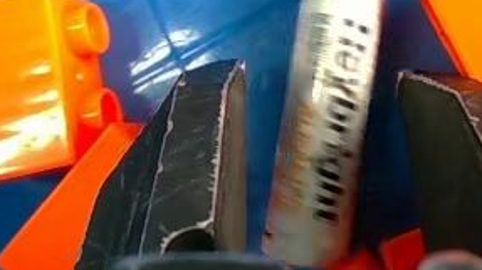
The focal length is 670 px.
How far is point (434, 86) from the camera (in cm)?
9.3
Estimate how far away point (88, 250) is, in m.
0.07
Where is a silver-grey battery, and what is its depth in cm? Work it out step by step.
Location: (328, 114)
Edge pixels: (284, 111), (367, 123)
Size in pixels = √((367 − 284)² + (123 − 111)²) = 84 px
Actual size ≈ 1.3 cm
Depth = focal length × actual size ÷ size in pixels = 670 × 1.3 ÷ 84 = 10.4 cm
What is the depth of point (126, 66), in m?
0.12
